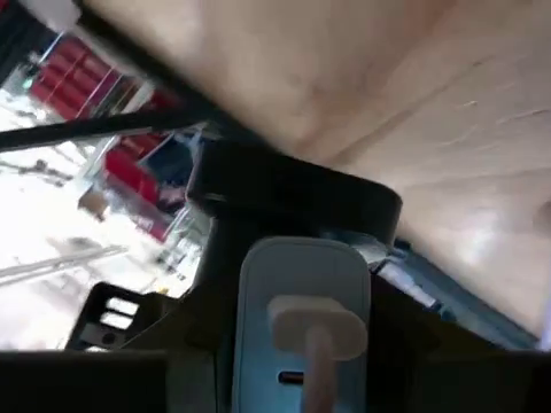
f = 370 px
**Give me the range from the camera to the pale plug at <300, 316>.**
0.073 m

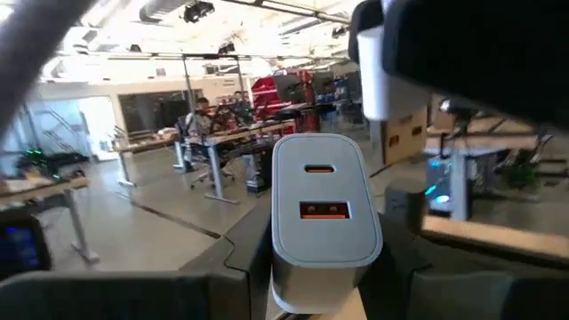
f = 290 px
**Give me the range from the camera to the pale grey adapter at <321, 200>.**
0.076 m

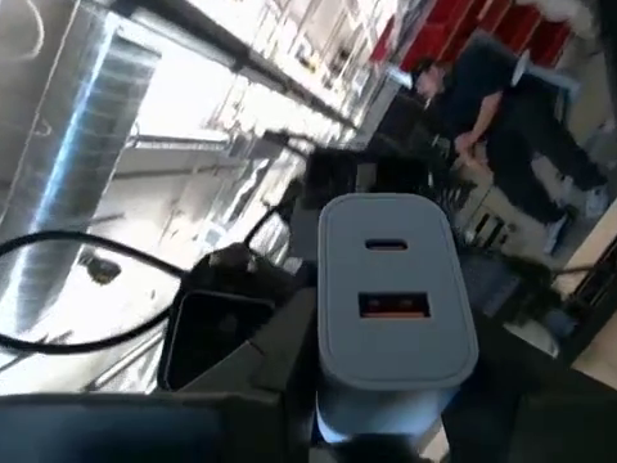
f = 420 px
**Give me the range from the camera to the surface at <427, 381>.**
0.064 m

